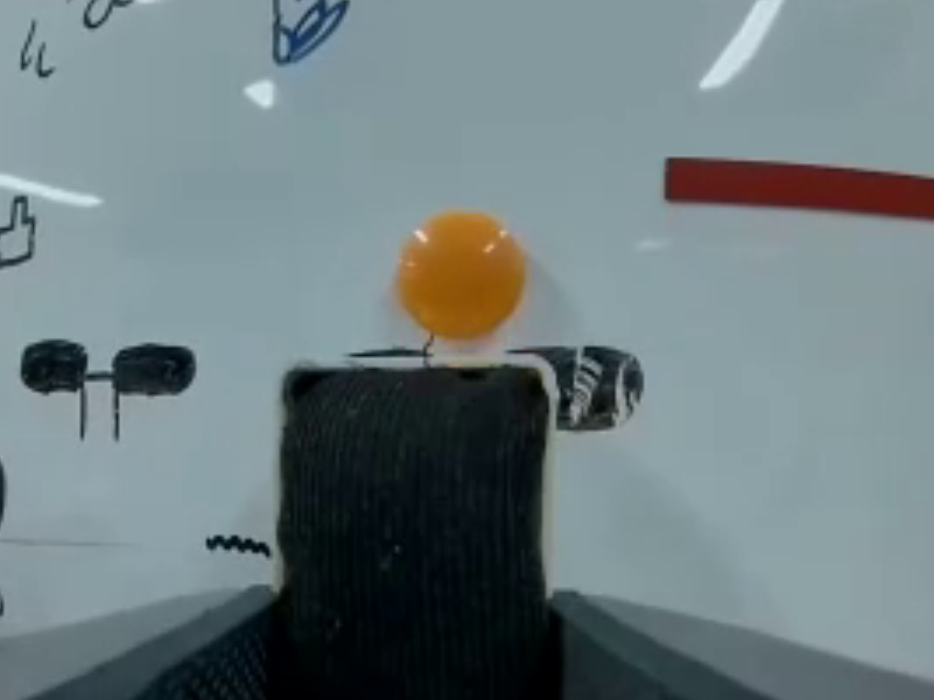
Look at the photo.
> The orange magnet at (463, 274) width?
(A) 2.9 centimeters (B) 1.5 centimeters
A
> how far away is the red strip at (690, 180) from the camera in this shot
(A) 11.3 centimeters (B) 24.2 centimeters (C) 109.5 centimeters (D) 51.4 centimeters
A
